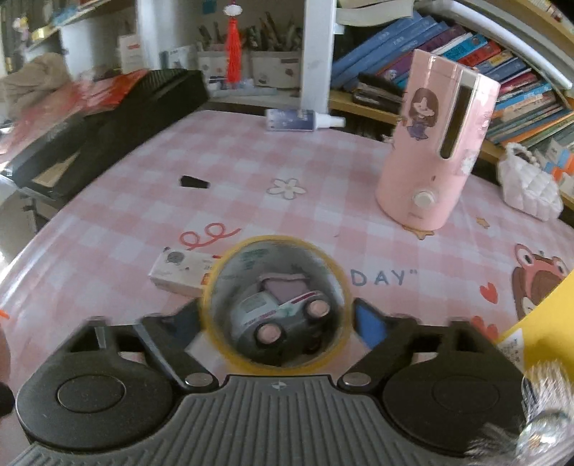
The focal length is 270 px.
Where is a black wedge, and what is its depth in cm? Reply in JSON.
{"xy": [194, 182], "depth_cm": 27.4}
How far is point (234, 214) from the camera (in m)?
0.25
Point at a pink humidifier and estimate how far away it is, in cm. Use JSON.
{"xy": [434, 154], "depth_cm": 18.2}
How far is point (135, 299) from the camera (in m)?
0.18
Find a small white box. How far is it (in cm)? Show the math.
Pixel: (179, 271)
Edges: (175, 293), (188, 249)
Span in pixels = √((188 - 175)² + (293 - 249)²) = 46 px
True span ≈ 3.4 cm
Distance from the camera = focal length · true span / span in pixels = 270 · 3.4 / 46 = 20.0 cm
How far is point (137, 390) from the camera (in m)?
0.05
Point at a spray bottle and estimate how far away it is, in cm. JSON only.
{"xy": [301, 120], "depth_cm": 36.2}
